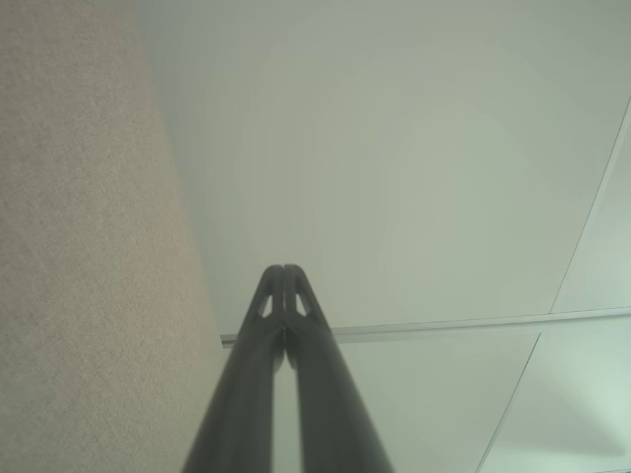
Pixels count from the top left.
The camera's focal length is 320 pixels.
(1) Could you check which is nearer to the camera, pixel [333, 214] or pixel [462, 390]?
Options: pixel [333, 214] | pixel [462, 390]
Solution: pixel [333, 214]
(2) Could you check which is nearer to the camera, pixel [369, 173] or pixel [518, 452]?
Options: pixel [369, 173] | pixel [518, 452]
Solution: pixel [369, 173]
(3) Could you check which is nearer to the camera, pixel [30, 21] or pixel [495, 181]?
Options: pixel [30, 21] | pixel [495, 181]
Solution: pixel [30, 21]
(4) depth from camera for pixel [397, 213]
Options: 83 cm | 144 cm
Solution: 83 cm
